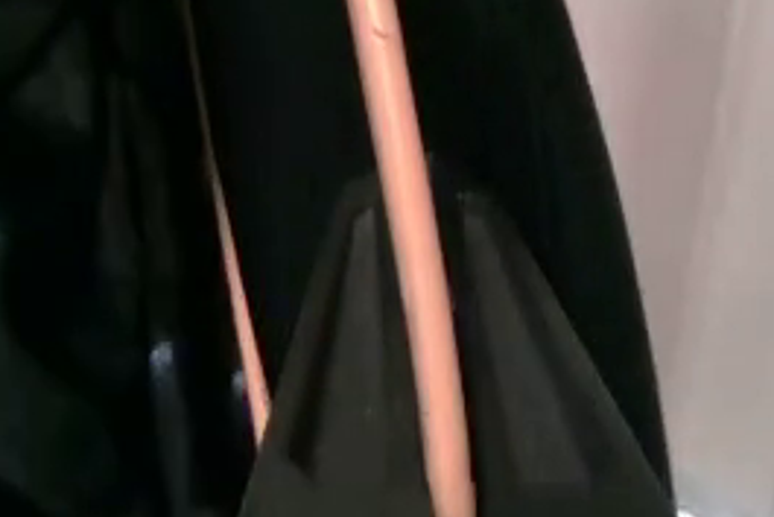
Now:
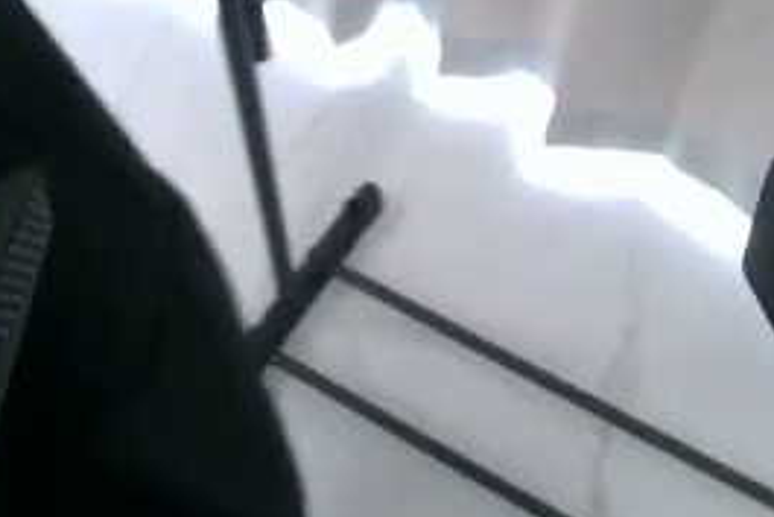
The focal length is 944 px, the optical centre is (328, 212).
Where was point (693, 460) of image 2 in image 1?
out of view
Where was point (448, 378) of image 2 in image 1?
out of view
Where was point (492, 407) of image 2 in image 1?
out of view
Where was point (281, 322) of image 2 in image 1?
out of view
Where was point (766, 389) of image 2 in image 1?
out of view
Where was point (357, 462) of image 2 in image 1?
out of view
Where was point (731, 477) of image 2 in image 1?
out of view
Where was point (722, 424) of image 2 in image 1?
out of view
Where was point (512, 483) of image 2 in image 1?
out of view
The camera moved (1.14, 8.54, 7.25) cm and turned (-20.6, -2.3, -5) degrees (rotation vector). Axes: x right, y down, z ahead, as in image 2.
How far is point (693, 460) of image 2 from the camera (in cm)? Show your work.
In image 1: out of view, so can't triangulate
Depth: about 108.0 cm
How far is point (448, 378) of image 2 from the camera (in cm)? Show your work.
In image 1: out of view, so can't triangulate
Depth: about 113.0 cm
